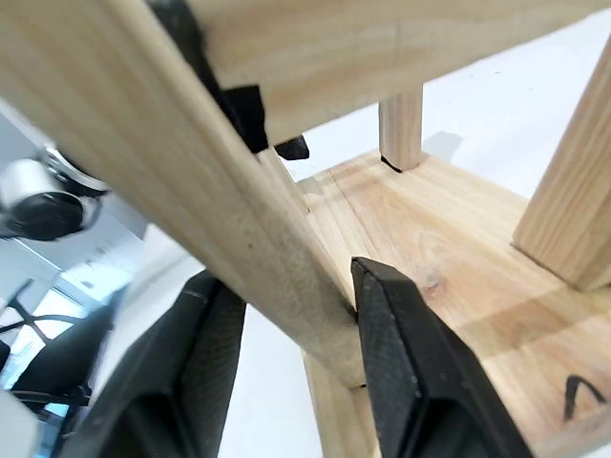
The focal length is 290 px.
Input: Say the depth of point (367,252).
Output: 19.3 cm.
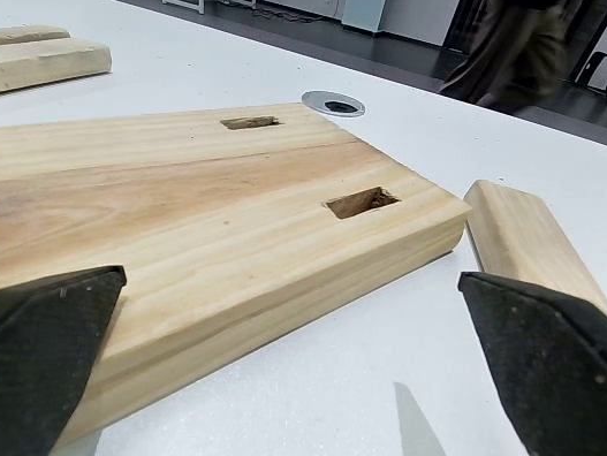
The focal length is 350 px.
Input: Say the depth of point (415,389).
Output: 11.2 cm.
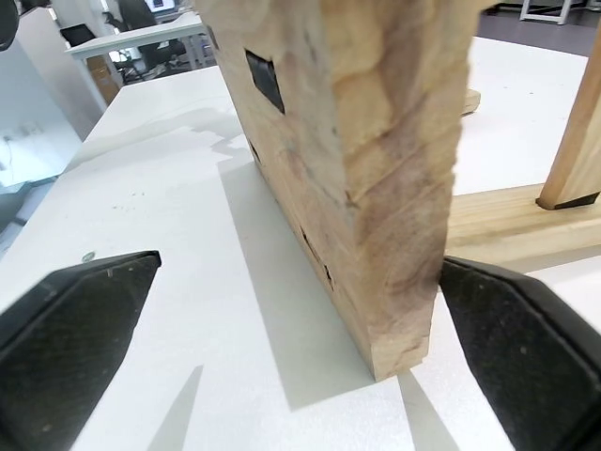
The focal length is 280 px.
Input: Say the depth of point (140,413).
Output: 12.4 cm.
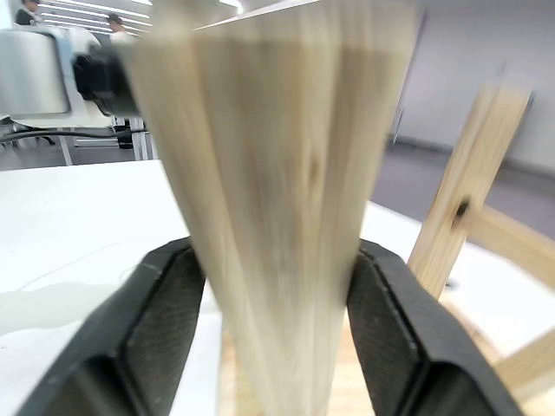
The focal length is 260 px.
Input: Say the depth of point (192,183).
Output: 6.2 cm.
